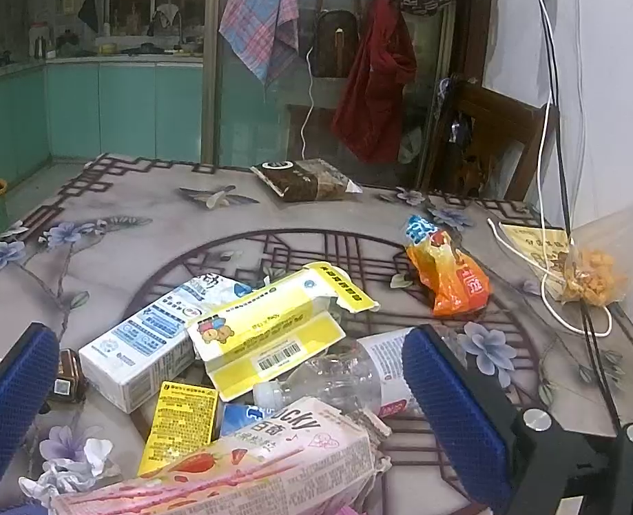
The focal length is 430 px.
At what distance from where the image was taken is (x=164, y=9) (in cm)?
247.5

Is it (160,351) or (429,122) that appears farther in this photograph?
(429,122)

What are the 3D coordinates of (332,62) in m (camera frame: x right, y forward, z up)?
(0.058, 1.055, 0.517)

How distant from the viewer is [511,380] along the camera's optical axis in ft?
1.25

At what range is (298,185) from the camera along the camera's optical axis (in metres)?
0.65

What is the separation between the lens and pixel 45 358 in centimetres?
8.9

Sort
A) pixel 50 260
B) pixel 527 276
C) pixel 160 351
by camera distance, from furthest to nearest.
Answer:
pixel 527 276 > pixel 50 260 > pixel 160 351

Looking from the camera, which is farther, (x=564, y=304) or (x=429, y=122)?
(x=429, y=122)

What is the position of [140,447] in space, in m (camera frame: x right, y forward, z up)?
(-0.119, 0.264, -0.141)

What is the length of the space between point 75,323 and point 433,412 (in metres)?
0.36

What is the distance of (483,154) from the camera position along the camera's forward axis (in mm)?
954

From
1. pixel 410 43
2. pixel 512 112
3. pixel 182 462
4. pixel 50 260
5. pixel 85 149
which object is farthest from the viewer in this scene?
pixel 85 149

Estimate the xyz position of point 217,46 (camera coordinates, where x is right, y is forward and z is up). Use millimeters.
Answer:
(-262, 1058, 590)

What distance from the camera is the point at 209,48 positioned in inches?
41.51

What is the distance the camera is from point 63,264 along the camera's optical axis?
1.409ft

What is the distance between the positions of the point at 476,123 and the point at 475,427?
103.9cm

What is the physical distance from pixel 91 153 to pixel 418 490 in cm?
294.7

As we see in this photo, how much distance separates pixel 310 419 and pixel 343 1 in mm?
1095

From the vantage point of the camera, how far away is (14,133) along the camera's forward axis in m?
2.01

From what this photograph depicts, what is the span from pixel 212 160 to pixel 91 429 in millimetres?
1069

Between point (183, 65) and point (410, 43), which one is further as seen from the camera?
point (183, 65)

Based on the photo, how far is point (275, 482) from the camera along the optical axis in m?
0.17

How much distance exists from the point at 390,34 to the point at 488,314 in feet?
2.54
